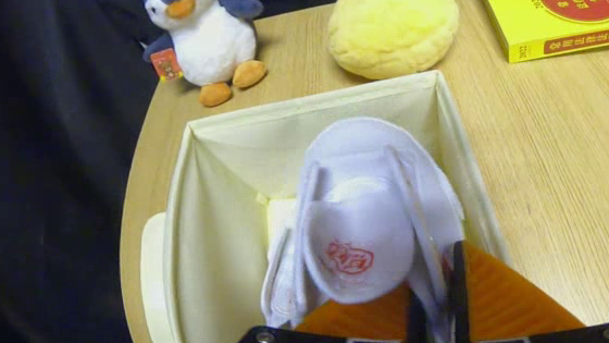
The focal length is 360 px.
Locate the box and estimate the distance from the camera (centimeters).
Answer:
(209,208), 27.8 centimeters

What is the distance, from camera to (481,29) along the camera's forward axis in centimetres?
42.5

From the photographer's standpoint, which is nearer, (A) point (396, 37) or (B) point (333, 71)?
(A) point (396, 37)

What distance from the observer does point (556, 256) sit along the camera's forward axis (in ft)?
0.884

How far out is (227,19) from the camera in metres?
0.432

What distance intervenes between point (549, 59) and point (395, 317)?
1.479 feet

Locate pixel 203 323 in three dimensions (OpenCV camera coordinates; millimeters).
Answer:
(-79, 120, 219)

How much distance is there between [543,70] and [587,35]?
86mm

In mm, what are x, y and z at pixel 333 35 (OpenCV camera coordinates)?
(26, -176, 383)

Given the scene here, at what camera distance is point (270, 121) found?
25.5 centimetres

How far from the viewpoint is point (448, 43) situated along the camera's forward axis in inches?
14.21

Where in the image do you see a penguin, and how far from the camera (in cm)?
(200,23), 41.9 cm

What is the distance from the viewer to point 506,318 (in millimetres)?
86

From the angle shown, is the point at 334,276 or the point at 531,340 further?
the point at 334,276

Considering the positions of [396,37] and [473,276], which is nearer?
[473,276]

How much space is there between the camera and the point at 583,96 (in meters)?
0.326

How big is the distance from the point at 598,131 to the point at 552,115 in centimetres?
6.1

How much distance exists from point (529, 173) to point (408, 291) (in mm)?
281

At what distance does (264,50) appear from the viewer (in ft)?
1.743

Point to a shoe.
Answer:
(367, 219)

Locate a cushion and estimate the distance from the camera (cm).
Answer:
(392, 21), 33.6 cm
